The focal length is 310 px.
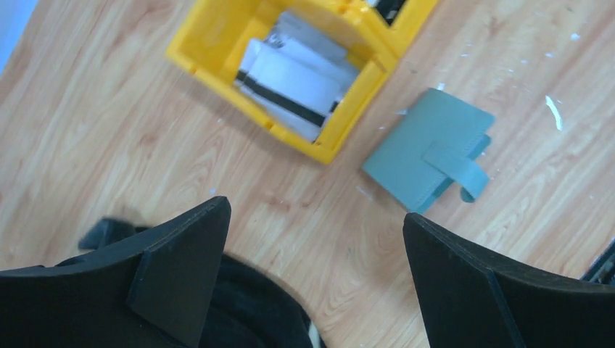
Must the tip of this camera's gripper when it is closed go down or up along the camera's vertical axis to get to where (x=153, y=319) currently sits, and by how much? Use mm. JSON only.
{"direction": "down", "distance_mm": 22}

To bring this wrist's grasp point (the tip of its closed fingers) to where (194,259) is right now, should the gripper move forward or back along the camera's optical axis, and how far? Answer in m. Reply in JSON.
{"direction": "back", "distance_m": 0.033}

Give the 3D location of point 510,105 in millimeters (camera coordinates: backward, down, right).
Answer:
(-301, -70, 191)

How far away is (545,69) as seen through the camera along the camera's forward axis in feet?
0.965

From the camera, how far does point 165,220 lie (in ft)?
1.240

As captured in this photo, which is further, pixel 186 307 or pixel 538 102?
pixel 538 102

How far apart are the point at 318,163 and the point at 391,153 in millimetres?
80

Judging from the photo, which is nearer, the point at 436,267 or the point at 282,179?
the point at 436,267

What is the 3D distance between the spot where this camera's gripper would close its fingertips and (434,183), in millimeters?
155

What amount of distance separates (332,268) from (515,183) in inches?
7.97

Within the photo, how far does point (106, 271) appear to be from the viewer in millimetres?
69

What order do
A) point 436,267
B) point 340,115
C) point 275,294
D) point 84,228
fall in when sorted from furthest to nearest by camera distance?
point 84,228 → point 275,294 → point 340,115 → point 436,267

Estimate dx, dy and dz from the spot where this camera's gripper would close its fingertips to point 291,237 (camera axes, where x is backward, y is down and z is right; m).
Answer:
(-0.198, 0.048, -0.023)

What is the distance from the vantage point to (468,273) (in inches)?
3.40

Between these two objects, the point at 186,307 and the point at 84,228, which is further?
the point at 84,228

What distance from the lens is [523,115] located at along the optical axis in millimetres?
299

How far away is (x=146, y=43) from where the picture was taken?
0.378m

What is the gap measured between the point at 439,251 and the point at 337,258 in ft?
0.791

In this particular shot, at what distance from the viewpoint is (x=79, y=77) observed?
0.397m

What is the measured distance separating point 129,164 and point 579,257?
1.630 ft

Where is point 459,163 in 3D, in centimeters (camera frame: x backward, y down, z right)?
(-25.7, -1.1, 12.1)

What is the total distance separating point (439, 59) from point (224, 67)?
23.0cm

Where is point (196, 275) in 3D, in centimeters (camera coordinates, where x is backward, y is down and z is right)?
(-11.9, 3.8, -4.5)

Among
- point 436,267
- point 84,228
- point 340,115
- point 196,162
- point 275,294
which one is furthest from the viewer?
point 84,228

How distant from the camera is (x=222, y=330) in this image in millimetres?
275

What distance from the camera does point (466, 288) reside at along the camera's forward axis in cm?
8.7

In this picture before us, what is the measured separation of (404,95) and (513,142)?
11.5 cm
